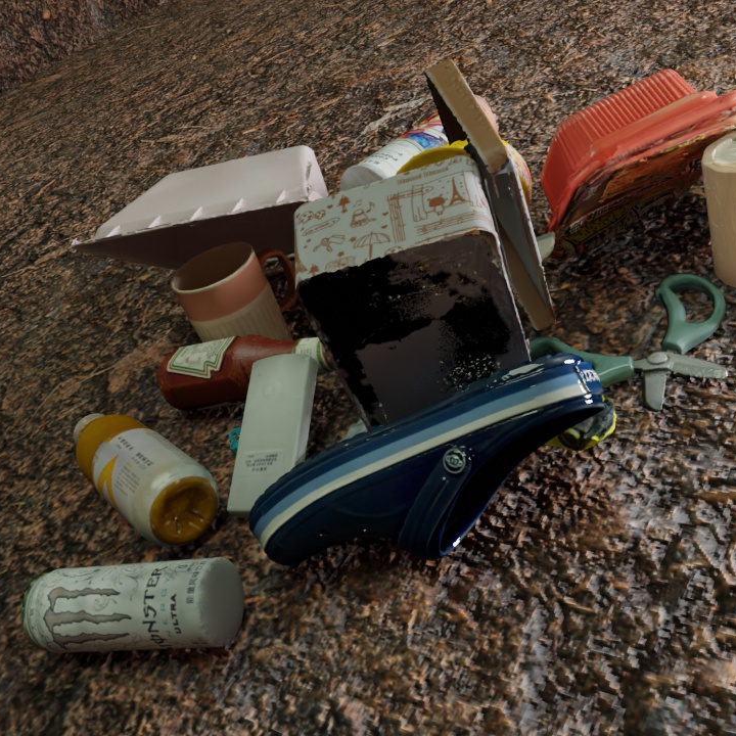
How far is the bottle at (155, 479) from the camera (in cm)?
76.6
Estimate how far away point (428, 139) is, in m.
1.00
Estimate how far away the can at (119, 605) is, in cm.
63.9
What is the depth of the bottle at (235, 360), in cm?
82.2
